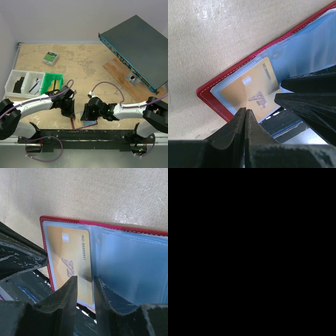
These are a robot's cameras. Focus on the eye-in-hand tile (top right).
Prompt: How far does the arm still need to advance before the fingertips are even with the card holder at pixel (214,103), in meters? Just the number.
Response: 0.007

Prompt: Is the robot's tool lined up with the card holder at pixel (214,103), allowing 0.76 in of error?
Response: no

